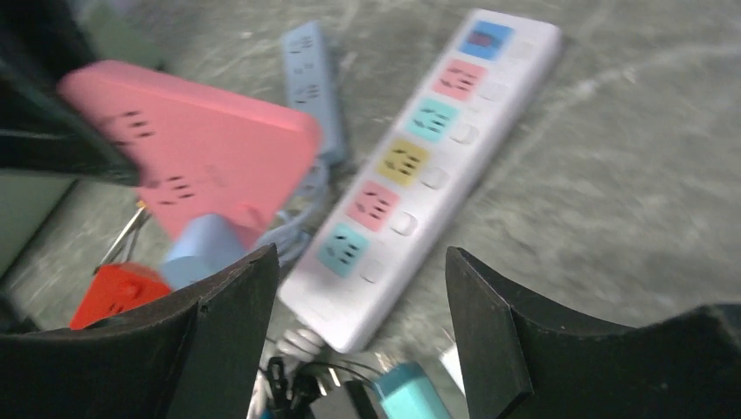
1. would the gripper's fingertips end up short of the white power strip at (346, 283) after going 0.025 m forward? True or false?
True.
2. Which sideways direction, as seen in the image, moves the gripper away from the light blue power strip at (309, 83)?
Right.
3. From the white power strip at (346, 283), is the gripper toward the left or right edge of the image?
Right.
4. Vertically in the image, from the light blue power strip at (309, 83) to the white power strip at (346, 283): up or down?
Down.
5. Along the gripper's pointing axis, does a displacement of 0.6 m leave the fingertips short of the plane level with the light blue power strip at (309, 83)? True or false?
False.
